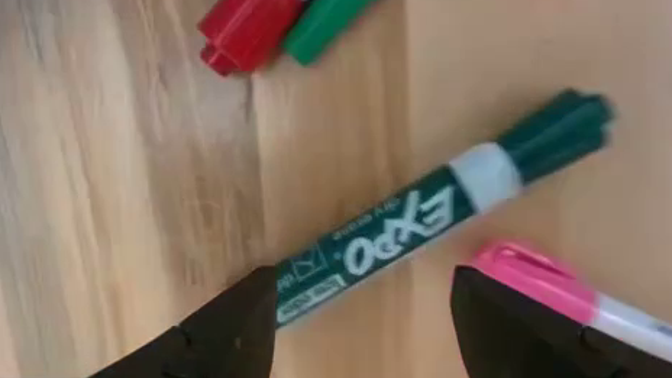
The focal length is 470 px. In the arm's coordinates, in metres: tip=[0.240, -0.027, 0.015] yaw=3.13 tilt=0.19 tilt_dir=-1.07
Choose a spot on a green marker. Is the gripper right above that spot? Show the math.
Green marker: at (439, 226)
Spot straight below the gripper: (368, 270)
Offset right in the image ≈ 0.018 m
Offset up in the image ≈ 0.011 m
Image right, in the arm's axes = (cos(yaw), sin(yaw)) = (cos(3.13), sin(3.13)) = (-1.000, 0.012)
Image up, in the arm's axes = (-sin(yaw), cos(yaw)) = (-0.012, -1.000)
Move = offset right · image right + offset up · image up = 0.018 · (-1.000, 0.012) + 0.011 · (-0.012, -1.000) = (-0.018, -0.011) m
Goal = tip + move = (0.240, -0.027) + (-0.018, -0.011) = (0.222, -0.038) m
Distance to move = √((-0.018)² + (-0.011)²) = 0.021 m
Lined up (within 0.02 m)? 0.021 ≥ 0.02, so no
